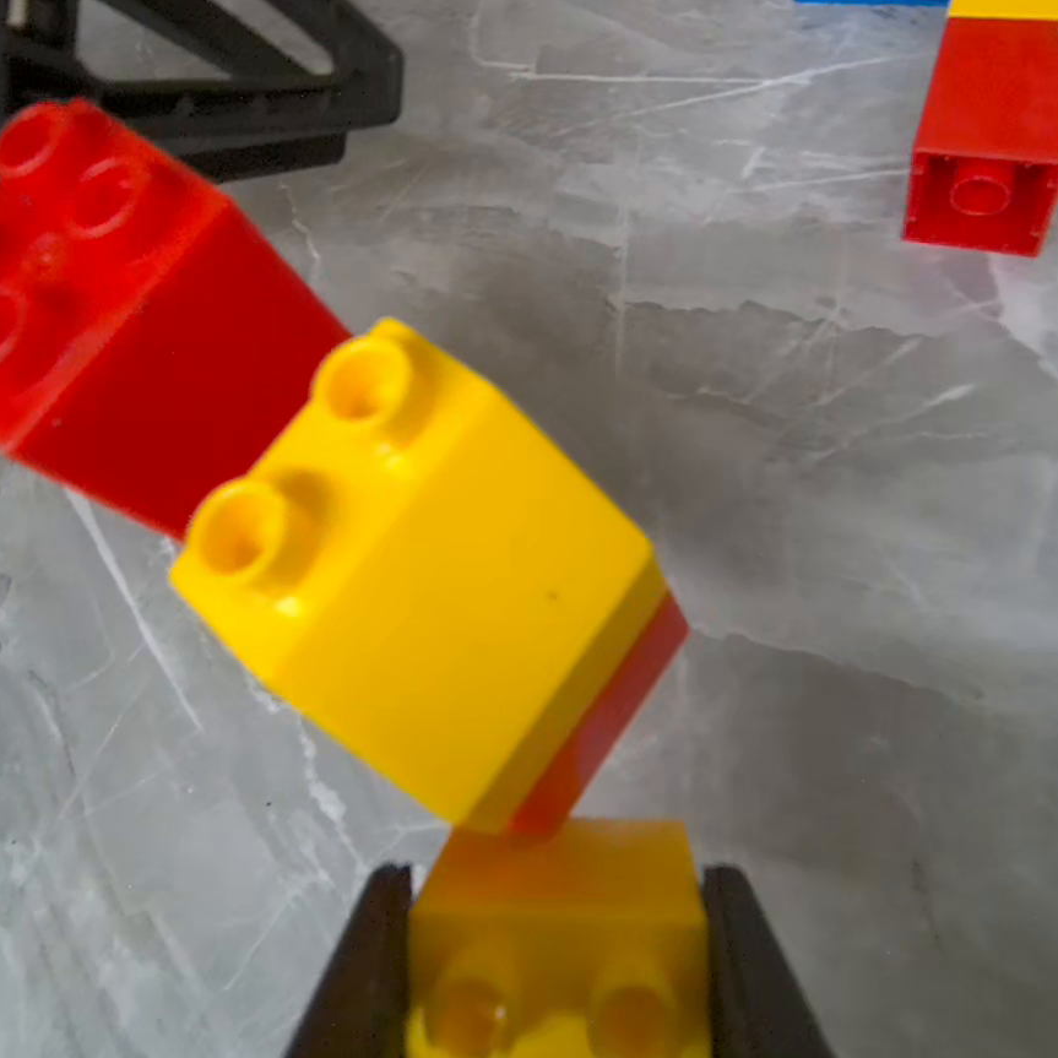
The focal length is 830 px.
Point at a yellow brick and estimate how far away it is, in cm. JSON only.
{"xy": [414, 569], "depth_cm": 7.5}
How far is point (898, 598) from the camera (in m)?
0.178
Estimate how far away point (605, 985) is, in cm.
8.1
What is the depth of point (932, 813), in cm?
16.1
